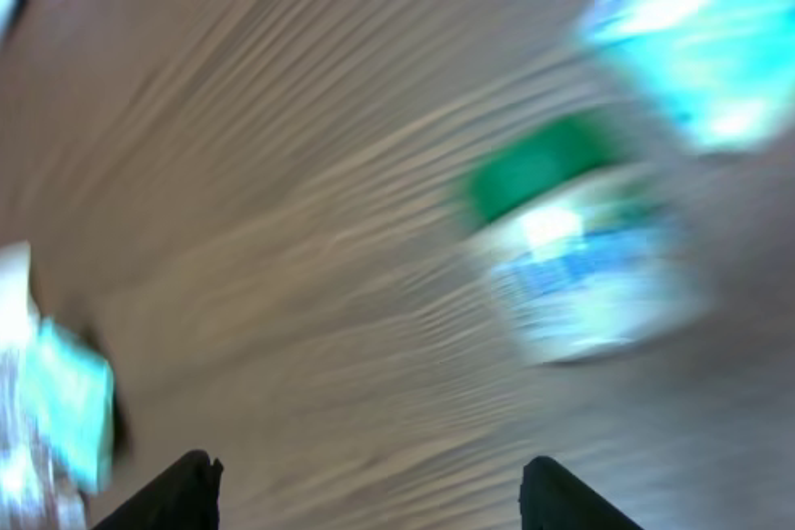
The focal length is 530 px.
> Seen from the camera, does reaching the teal packet at x=737, y=63 from its left put the hand between the green lid and the teal packet at x=737, y=63?
Yes
> Stitching this image onto the right end of a panorama, would the green lid sit nearer the stitch line than the far edge?
No
> Sweeping a ruler's edge bottom-to-top across the picture, which object does it meet first, the teal packet at x=737, y=63 or the green lid?
The green lid
